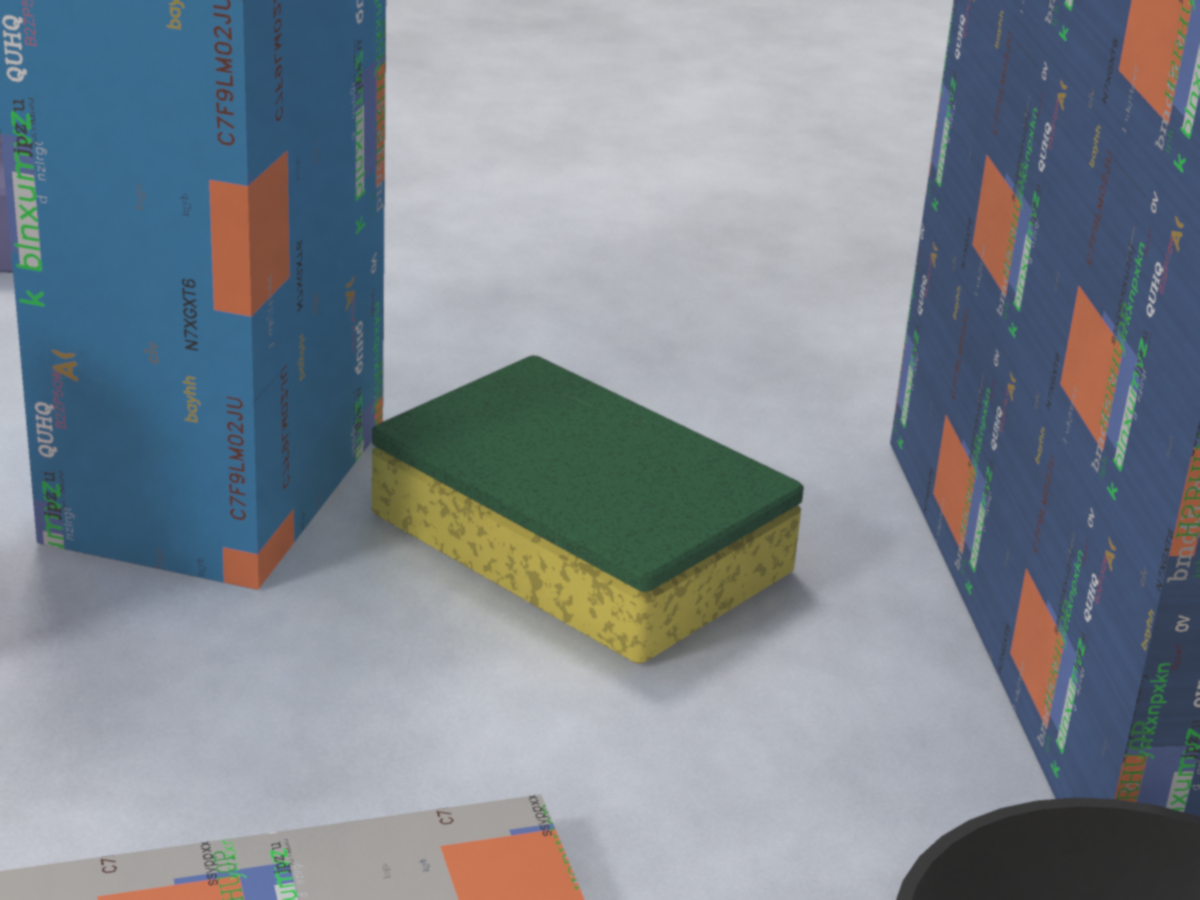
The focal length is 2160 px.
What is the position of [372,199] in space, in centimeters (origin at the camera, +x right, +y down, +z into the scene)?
(-6.4, -7.0, 60.5)

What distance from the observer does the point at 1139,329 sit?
46.1 centimetres

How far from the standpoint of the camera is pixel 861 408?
68.2 centimetres

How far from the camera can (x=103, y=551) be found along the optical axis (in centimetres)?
58.2

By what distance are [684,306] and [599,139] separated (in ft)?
0.492

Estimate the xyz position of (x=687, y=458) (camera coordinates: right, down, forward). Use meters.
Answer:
(0.024, 0.002, 0.591)

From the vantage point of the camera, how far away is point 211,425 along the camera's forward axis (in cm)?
55.2

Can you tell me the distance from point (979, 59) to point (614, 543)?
0.160 m

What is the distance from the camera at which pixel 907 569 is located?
60.2 cm

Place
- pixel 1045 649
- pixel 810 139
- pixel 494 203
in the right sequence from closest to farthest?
1. pixel 1045 649
2. pixel 494 203
3. pixel 810 139

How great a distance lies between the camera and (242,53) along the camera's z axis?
49.9cm

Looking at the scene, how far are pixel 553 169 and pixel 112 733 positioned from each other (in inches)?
14.76

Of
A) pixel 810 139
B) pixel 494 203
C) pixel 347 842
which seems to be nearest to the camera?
pixel 347 842

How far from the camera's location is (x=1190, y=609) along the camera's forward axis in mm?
454

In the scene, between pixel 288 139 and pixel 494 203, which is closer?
pixel 288 139

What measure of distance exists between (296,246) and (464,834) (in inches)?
6.46

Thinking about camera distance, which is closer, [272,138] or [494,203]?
[272,138]

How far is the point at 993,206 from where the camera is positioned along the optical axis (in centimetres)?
55.9

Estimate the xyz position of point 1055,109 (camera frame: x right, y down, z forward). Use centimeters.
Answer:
(10.8, -8.1, 51.1)

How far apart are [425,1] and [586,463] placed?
1.542 feet

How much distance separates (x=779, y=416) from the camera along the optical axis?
0.674 m

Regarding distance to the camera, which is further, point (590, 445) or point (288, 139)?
point (590, 445)

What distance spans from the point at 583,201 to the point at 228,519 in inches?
11.16
